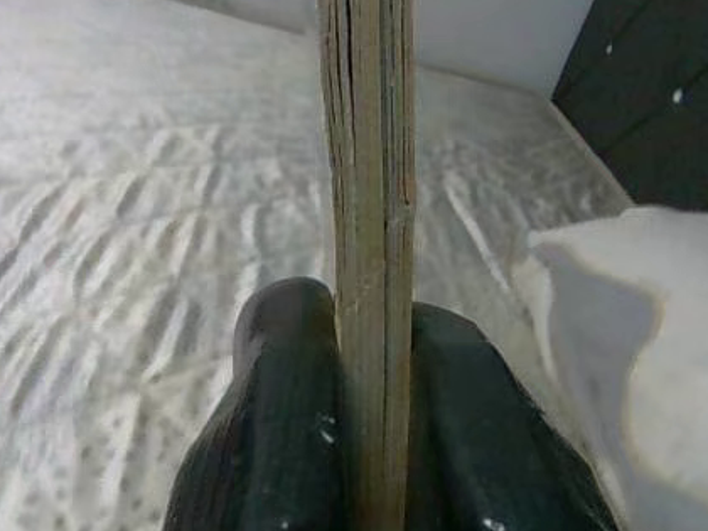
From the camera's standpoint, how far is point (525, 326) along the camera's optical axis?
2.403 feet

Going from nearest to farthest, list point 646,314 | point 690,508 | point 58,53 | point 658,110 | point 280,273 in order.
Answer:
point 690,508, point 646,314, point 280,273, point 58,53, point 658,110

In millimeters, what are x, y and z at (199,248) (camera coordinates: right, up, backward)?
(-151, 16, -673)

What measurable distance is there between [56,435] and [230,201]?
0.38 metres

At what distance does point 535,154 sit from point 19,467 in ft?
3.22

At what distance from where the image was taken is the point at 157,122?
88.1 centimetres

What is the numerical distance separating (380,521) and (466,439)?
0.058 ft

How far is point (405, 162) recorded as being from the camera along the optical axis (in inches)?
2.90

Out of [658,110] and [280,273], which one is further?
[658,110]

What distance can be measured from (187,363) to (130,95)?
0.53 m

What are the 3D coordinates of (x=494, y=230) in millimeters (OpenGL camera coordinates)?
(181, 45, -906)

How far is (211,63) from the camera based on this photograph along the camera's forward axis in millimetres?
1122

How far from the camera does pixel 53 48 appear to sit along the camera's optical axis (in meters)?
0.99

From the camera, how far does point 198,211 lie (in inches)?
28.70

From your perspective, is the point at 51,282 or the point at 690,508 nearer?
the point at 690,508

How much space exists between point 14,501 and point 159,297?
0.751ft

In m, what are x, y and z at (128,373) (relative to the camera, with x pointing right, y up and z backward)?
(-0.168, -0.081, -0.508)

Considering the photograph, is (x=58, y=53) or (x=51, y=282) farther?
(x=58, y=53)

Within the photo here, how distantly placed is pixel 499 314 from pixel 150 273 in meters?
0.36

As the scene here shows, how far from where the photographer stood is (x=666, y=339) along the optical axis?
1.773 ft

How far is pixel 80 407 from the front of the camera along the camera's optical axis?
468 mm

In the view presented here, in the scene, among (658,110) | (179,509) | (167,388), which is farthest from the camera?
(658,110)

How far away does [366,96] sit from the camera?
0.236ft
